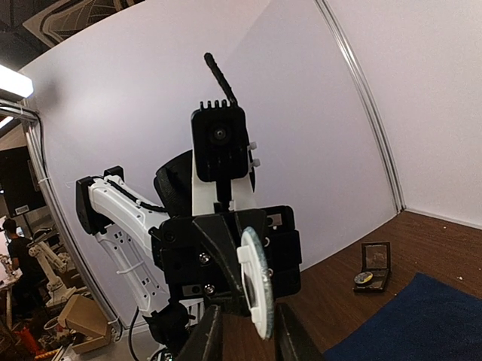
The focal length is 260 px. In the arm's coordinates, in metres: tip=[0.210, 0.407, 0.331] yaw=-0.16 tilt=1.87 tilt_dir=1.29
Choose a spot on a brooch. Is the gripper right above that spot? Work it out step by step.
Brooch: pixel (257, 289)
Spot straight below the gripper: (248, 315)
Offset right in the picture ≈ 0.010 m
Offset up in the picture ≈ -0.011 m (measured parallel to the ground, though from here the point appears above the landing spot)
Picture right, in the arm's axes = (cos(yaw), sin(yaw)) = (cos(-0.16), sin(-0.16)) = (0.987, -0.159)
Picture up, in the arm's axes = (-sin(yaw), cos(yaw)) = (0.159, 0.987)
Move = offset right · picture right + offset up · picture up = 0.010 · (0.987, -0.159) + (-0.011) · (0.159, 0.987) = (0.008, -0.012) m
New position = tip + move = (0.210, 0.407) + (0.008, -0.012) = (0.218, 0.395) m
Length of the move = √(0.008² + (-0.012)²) = 0.014 m
Lined up (within 0.02 m)? 0.014 < 0.02, so yes
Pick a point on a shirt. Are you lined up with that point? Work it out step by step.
Shirt: pixel (429, 324)
Spot straight below the gripper: (248, 315)
Offset right in the picture ≈ 0.204 m
Offset up in the picture ≈ 0.196 m (measured parallel to the ground, though from here the point appears below the landing spot)
Picture right, in the arm's axes = (cos(yaw), sin(yaw)) = (cos(-0.16), sin(-0.16)) = (0.987, -0.159)
Picture up, in the arm's axes = (-sin(yaw), cos(yaw)) = (0.159, 0.987)
Move = offset right · picture right + offset up · picture up = 0.204 · (0.987, -0.159) + 0.196 · (0.159, 0.987) = (0.233, 0.161) m
New position = tip + move = (0.210, 0.407) + (0.233, 0.161) = (0.443, 0.568) m
Length of the move = √(0.233² + 0.161²) = 0.283 m
Lined up (within 0.02 m)? 0.283 ≥ 0.02, so no
